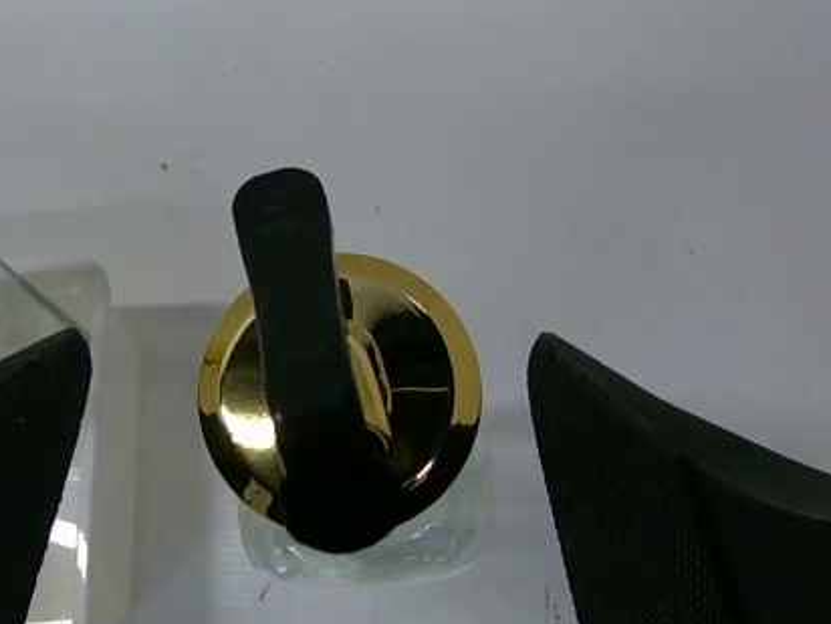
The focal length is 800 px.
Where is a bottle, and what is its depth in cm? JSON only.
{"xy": [339, 384], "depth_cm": 6.3}
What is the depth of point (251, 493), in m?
0.093
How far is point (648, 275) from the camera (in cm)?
36.4
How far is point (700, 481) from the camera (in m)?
0.080
